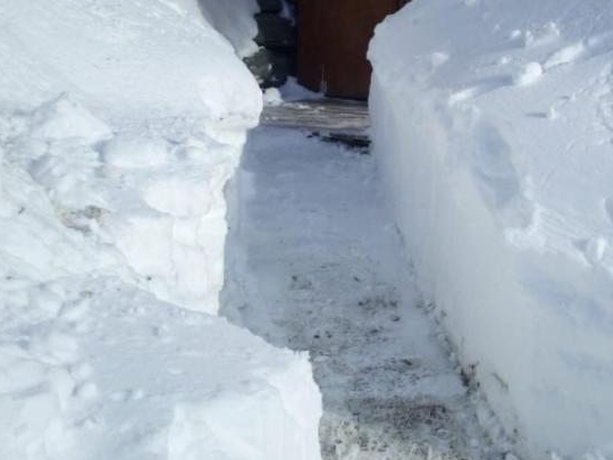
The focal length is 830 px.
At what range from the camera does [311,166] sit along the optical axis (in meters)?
5.05

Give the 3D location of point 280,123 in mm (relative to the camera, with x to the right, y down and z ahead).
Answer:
(-170, -750, 5840)

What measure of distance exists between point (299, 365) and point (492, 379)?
43.5 inches

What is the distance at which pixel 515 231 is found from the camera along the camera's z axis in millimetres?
2603

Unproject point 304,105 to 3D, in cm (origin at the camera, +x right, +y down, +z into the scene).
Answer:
(-1, -104, 688)

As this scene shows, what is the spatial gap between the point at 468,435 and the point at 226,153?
1.28 metres

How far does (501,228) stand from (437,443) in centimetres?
70

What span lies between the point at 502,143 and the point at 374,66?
7.49 feet

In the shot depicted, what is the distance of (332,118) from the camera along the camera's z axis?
612 cm

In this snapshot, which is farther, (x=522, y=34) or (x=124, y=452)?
(x=522, y=34)

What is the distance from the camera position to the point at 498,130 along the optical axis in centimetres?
301

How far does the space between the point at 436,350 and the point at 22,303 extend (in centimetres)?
175

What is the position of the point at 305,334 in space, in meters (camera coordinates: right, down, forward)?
(0.01, 0.40, 3.36)

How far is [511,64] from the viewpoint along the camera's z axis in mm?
3372

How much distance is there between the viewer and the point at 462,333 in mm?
3078

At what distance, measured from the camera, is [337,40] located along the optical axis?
7.56m

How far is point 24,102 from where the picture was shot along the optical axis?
2752 mm

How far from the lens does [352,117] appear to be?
616 centimetres

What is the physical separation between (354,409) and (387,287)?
0.97 m
